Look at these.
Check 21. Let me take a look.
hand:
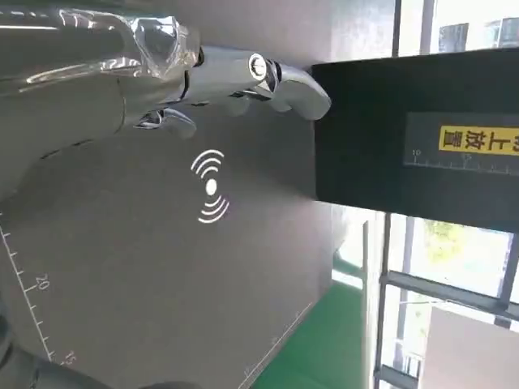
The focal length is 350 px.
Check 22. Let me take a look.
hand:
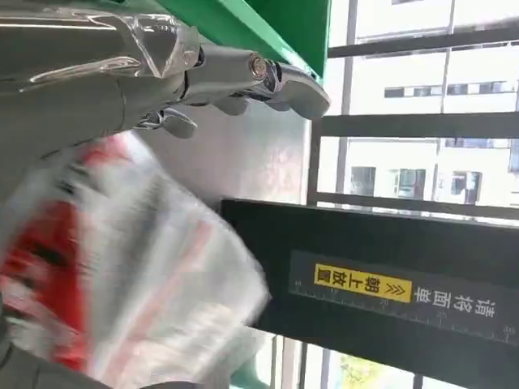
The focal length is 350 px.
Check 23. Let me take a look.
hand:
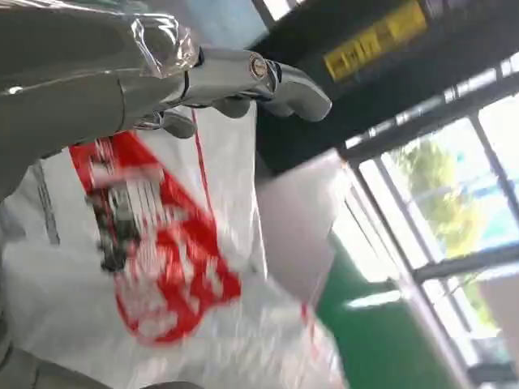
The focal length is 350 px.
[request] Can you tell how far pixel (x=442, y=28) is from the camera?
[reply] 30.6 centimetres
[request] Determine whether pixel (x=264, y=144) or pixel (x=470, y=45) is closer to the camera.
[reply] Pixel (x=470, y=45)
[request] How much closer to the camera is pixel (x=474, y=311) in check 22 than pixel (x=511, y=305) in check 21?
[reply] 178.3 centimetres
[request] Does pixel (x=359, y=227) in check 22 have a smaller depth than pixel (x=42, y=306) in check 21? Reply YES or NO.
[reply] NO
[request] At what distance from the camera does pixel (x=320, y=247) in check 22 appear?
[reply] 36.2 centimetres
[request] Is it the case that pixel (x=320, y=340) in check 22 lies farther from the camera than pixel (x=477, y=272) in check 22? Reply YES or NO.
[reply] YES
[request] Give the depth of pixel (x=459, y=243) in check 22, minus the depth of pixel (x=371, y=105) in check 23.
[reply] -4.8 centimetres
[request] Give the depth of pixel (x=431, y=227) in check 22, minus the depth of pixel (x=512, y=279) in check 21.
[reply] -171.6 centimetres
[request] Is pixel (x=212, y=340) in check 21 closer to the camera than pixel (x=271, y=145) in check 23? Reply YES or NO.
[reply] YES
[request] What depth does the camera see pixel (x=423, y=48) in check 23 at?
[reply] 31.7 centimetres
